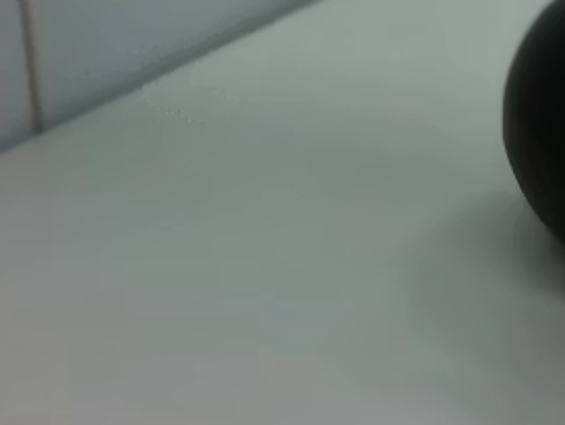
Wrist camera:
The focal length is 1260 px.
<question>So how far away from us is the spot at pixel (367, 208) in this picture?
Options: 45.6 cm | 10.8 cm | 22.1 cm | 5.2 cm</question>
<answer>45.6 cm</answer>
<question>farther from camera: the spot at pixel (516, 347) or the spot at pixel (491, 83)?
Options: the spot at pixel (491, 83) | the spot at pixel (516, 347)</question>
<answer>the spot at pixel (491, 83)</answer>
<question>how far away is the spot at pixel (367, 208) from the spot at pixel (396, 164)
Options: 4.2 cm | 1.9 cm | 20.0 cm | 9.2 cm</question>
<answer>4.2 cm</answer>
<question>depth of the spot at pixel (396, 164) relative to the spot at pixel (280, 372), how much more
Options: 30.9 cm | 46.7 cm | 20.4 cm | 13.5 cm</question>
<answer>13.5 cm</answer>
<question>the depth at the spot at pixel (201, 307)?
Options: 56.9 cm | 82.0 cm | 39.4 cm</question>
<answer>39.4 cm</answer>
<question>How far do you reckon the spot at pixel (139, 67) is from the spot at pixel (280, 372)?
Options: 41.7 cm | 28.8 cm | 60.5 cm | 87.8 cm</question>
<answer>28.8 cm</answer>
